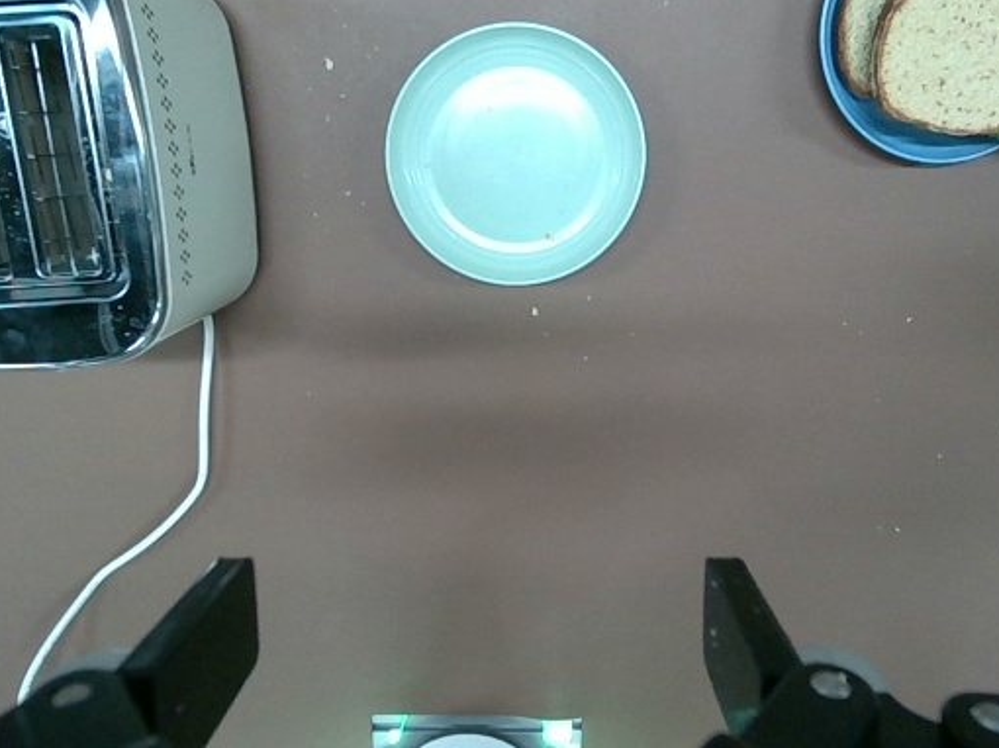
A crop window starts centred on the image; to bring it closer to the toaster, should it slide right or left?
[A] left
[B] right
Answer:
[A] left
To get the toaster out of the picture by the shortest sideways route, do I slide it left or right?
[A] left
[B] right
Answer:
[A] left
